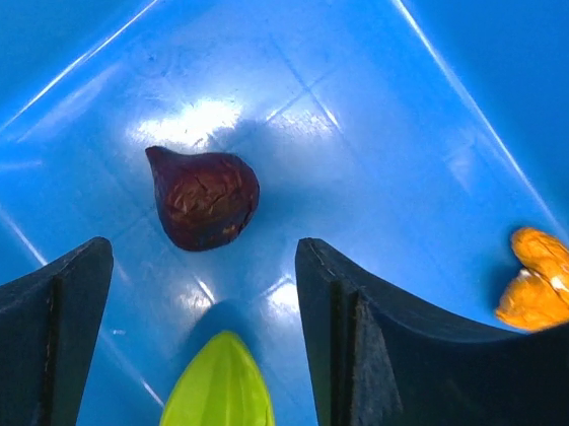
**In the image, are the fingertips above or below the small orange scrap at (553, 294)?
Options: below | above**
above

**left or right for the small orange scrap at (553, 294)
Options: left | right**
right

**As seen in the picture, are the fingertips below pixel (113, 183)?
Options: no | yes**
yes

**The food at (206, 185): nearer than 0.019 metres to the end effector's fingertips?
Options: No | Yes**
No

